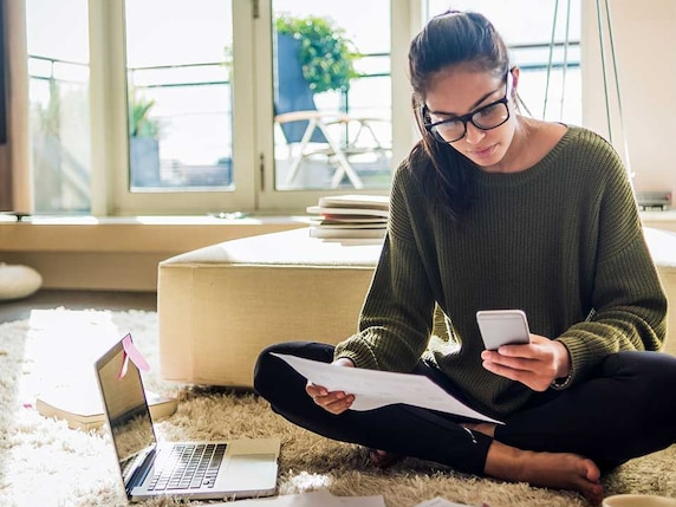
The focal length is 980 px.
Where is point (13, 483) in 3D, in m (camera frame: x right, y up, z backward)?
(-0.60, -0.43, -1.80)

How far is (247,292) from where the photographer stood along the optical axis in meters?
2.42

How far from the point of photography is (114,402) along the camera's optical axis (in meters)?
1.71

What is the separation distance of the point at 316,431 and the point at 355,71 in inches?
133

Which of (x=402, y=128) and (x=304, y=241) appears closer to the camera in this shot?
(x=304, y=241)

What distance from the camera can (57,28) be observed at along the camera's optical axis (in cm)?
538

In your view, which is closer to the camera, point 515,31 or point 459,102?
point 459,102

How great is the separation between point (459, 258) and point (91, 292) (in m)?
3.45

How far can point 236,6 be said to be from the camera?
200 inches

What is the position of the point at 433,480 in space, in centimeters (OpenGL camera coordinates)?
(17, -40, -172)

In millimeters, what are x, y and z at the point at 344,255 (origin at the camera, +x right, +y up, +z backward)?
(16, -6, -2468)

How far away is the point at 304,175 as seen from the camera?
5.10 meters

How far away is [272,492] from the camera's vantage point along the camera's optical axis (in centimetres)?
168

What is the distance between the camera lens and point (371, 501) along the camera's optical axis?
5.27ft

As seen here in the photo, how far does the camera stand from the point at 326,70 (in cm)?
500

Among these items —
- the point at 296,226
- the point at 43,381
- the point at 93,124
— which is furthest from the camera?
the point at 93,124

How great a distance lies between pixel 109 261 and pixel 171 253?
0.49 meters

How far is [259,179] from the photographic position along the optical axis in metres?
5.14

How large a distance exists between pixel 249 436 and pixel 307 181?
3120mm

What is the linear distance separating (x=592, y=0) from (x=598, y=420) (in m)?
3.08

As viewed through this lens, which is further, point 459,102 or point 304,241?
point 304,241

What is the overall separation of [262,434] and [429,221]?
24.6 inches

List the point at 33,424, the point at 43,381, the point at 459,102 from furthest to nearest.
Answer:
the point at 43,381 > the point at 33,424 > the point at 459,102
